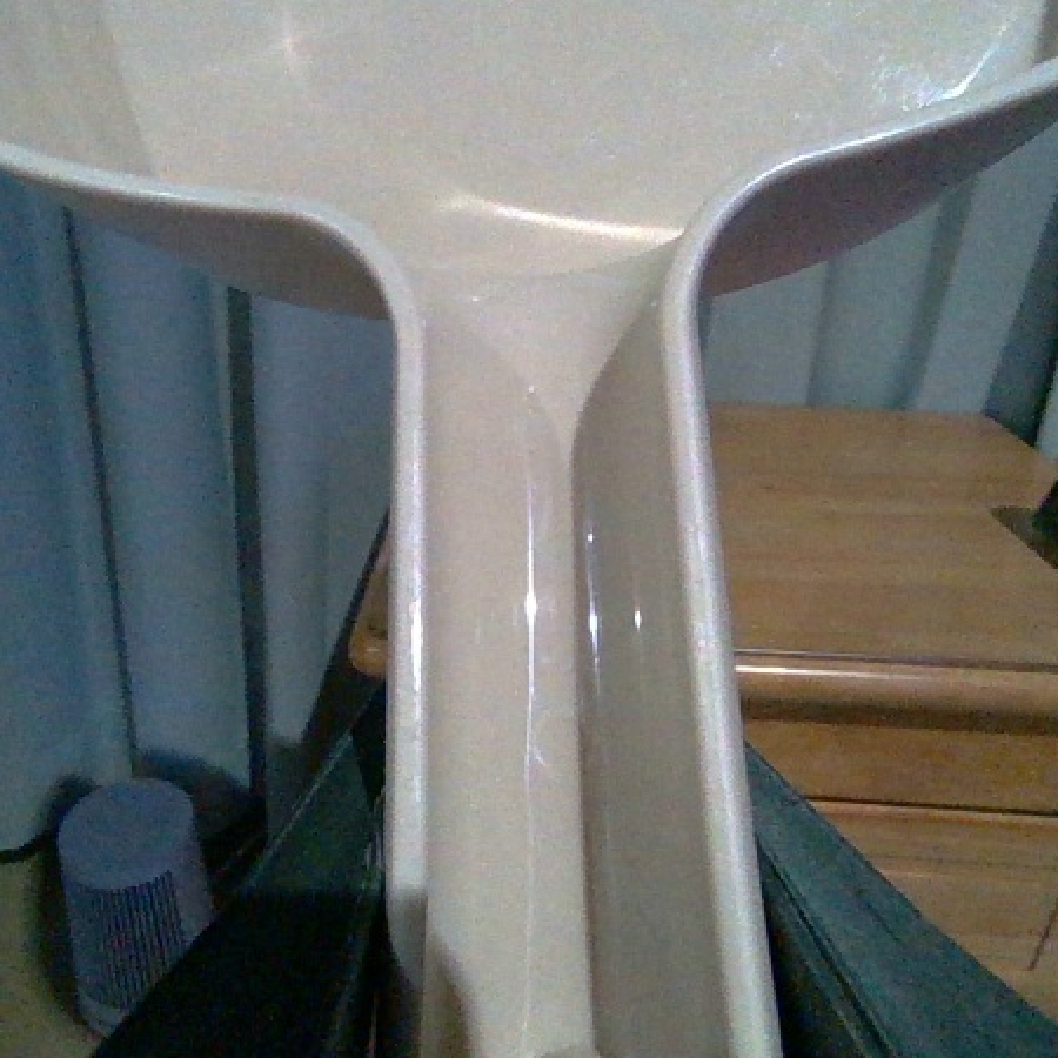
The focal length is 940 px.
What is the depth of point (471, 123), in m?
0.173
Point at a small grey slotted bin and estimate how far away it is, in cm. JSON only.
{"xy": [135, 894], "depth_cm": 76.8}
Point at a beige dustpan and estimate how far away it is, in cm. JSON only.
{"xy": [476, 121], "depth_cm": 17.3}
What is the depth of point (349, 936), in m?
0.068
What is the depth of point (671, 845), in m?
0.075
